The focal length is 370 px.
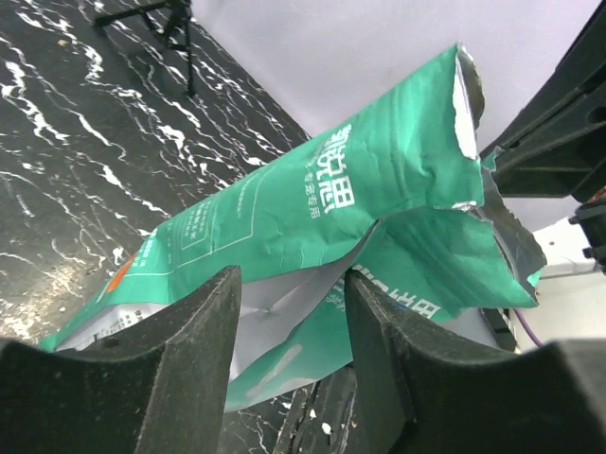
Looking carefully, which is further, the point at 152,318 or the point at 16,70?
the point at 16,70

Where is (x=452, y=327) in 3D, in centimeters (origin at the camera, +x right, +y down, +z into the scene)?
(34.6, 21.7, 81.9)

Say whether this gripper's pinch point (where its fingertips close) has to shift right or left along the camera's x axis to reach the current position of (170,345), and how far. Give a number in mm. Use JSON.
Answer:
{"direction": "left", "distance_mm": 23}

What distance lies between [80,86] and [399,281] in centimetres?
50.6

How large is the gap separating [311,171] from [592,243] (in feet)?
1.54

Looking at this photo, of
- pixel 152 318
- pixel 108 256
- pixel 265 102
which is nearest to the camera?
pixel 152 318

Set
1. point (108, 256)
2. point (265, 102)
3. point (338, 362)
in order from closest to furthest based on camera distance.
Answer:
point (338, 362) → point (108, 256) → point (265, 102)

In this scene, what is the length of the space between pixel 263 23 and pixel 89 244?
0.51 meters

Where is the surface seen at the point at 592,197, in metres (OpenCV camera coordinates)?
(0.185, -0.021, 0.229)

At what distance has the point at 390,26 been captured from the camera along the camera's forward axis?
1.981 ft

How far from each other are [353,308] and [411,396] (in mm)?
59

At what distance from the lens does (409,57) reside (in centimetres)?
62.4

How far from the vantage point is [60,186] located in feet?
1.35

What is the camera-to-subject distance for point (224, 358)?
119mm

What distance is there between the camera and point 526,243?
6.33 inches

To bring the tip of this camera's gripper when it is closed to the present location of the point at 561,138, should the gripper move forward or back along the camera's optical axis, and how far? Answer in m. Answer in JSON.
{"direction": "forward", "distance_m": 0.046}

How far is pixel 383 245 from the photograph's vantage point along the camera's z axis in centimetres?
14.1

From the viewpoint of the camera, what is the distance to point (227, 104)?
645 mm

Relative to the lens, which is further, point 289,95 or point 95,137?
point 289,95

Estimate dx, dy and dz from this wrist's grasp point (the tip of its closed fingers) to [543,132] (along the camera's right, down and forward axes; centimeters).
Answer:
(13.8, -7.1, 5.2)

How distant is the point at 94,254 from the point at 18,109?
18.9cm

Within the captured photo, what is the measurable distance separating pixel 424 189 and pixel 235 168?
0.50 metres

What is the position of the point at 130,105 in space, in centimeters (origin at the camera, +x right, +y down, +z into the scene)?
(-23.2, -17.4, 51.5)

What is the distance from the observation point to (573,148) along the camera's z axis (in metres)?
0.21

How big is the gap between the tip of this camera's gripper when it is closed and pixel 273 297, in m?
0.03

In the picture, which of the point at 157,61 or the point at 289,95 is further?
the point at 289,95

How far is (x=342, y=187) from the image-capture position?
0.14m
